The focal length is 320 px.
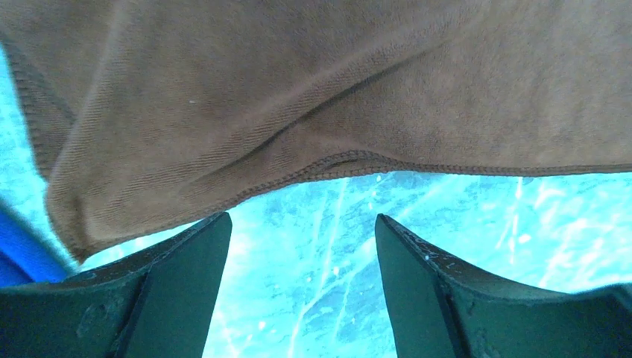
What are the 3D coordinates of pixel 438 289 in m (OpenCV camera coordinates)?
(0.028, 0.025, 0.074)

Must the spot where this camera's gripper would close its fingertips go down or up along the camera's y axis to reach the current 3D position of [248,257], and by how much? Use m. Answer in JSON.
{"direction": "down", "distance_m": 0.034}

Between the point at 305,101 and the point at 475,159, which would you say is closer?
the point at 305,101

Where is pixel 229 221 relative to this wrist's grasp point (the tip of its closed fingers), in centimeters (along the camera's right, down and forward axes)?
(-3.4, 0.2, 0.0)

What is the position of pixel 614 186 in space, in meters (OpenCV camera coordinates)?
(0.224, 0.004, 0.238)

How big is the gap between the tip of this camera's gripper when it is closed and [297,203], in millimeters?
62

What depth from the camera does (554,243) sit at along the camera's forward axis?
0.24 m

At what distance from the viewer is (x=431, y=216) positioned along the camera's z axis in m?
0.23

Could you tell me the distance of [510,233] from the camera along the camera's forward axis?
237mm

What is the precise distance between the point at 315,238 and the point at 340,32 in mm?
130

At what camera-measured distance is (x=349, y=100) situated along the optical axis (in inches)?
7.77

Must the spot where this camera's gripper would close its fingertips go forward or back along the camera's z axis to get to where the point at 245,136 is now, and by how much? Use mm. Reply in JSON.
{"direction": "forward", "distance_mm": 46}

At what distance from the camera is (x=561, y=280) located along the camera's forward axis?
0.26 metres

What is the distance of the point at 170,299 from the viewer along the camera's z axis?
88 mm

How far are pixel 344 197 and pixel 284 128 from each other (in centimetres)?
6.0

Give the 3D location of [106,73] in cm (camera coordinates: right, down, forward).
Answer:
(-11.6, -6.0, 17.7)

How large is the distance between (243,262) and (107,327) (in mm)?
157

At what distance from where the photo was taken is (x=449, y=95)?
204mm

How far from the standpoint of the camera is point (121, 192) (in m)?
0.20

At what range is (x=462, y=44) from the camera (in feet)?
0.65

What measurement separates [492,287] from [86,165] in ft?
0.70

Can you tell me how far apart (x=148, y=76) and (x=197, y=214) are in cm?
8.6

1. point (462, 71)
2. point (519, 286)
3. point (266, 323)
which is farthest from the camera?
point (266, 323)

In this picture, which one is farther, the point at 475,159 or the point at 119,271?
the point at 475,159

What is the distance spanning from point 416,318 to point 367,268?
5.62 inches

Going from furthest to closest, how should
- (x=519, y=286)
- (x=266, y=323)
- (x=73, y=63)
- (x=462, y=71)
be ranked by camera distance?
(x=266, y=323) → (x=462, y=71) → (x=73, y=63) → (x=519, y=286)

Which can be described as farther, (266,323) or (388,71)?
(266,323)
